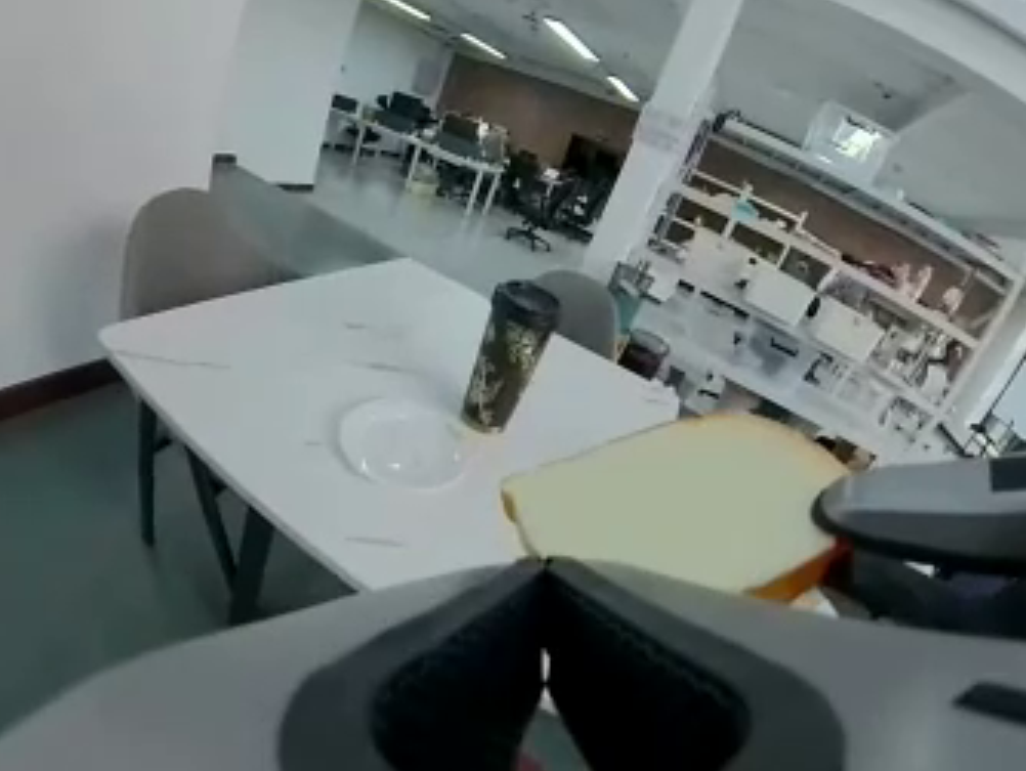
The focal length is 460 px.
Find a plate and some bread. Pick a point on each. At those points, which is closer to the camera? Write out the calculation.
Plate: pixel (407, 446), depth ≈ 50.4 cm
Bread: pixel (708, 502), depth ≈ 16.2 cm
Comparison: 16.2 < 50.4
Answer: bread
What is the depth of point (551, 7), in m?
4.34
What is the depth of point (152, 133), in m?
1.03
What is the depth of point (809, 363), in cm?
238.2
